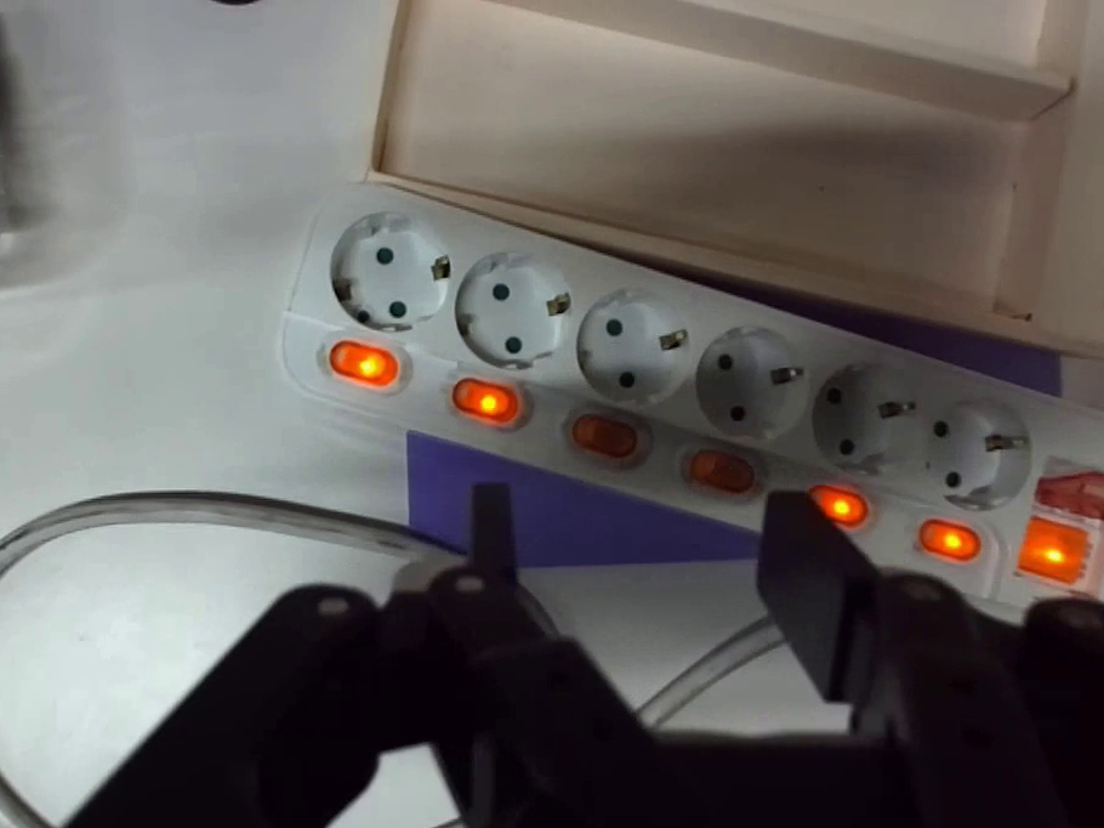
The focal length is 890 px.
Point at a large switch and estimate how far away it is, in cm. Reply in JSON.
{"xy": [1054, 550], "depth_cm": 31.4}
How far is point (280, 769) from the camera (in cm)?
9.4
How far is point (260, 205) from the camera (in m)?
0.328
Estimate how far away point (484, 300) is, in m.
0.292
